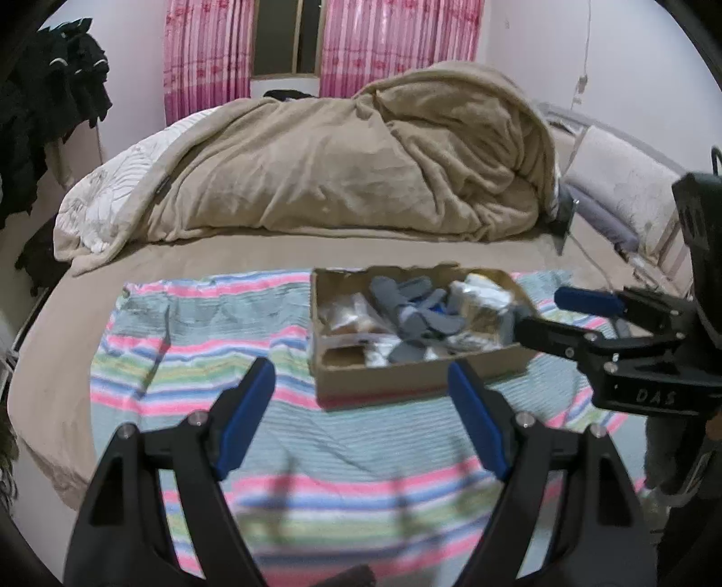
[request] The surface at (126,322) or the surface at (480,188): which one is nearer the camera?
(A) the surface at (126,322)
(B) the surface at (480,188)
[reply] (A) the surface at (126,322)
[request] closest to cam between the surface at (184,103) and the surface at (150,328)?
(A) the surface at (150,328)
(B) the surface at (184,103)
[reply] (A) the surface at (150,328)
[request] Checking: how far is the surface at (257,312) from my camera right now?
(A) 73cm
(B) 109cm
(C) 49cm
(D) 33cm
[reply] (D) 33cm
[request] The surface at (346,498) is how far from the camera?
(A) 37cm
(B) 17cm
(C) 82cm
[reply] (B) 17cm
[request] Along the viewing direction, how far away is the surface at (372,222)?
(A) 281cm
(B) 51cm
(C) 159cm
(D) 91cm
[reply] (B) 51cm
